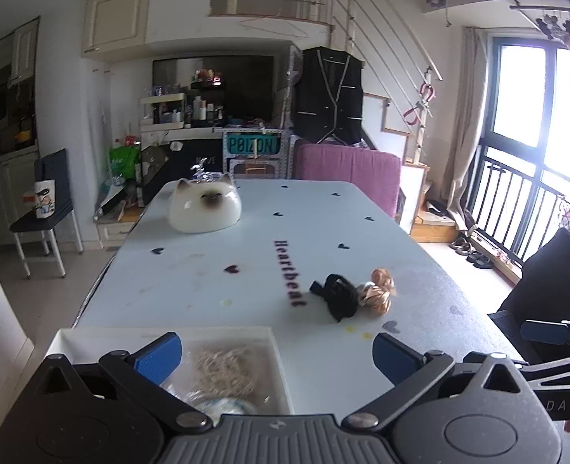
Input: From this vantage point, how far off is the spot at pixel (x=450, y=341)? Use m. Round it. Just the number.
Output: 0.4
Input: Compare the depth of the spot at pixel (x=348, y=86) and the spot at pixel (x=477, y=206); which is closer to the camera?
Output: spot at pixel (x=348, y=86)
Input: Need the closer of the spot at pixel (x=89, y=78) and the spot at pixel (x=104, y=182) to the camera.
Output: spot at pixel (x=89, y=78)
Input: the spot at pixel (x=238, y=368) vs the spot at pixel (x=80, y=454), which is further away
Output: spot at pixel (x=238, y=368)
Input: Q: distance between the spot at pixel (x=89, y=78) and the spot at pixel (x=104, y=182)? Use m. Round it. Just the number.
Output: 0.8
